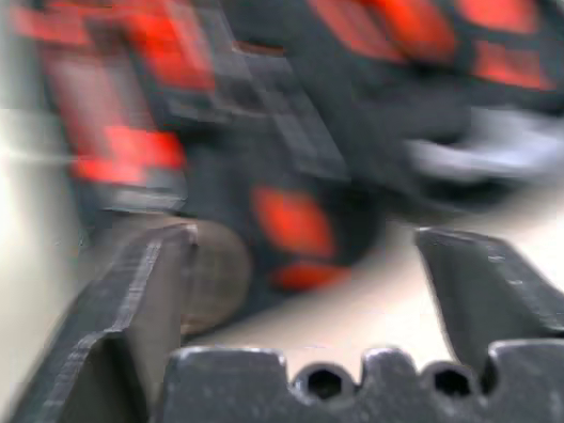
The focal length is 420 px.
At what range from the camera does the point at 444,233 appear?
0.311 ft

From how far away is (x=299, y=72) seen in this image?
229 mm

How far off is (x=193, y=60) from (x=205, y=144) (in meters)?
0.06

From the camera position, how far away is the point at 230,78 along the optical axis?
229mm

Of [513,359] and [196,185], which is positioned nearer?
[513,359]

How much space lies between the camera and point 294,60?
9.10 inches

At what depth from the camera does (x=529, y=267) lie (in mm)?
70

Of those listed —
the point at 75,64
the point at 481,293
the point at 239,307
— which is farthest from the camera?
the point at 75,64

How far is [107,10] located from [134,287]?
23.5cm

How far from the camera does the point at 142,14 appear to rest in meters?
0.24

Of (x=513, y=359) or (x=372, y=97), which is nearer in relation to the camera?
(x=513, y=359)

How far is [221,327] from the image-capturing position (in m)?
0.19

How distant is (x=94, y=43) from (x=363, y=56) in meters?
0.15

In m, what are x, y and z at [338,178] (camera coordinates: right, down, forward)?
(0.027, -0.016, 0.208)

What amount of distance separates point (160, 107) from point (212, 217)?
70mm

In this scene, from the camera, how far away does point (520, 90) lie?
0.22 m

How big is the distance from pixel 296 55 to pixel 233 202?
92mm

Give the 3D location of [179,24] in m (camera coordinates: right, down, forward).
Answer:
(-0.058, -0.107, 0.243)

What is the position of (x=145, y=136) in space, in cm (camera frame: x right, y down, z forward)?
(-6.9, -3.8, 21.4)

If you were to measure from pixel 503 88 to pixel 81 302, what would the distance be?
23.1 centimetres

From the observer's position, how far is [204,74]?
230mm

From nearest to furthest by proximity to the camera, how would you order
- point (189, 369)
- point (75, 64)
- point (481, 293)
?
point (189, 369) < point (481, 293) < point (75, 64)

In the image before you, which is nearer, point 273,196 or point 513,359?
point 513,359
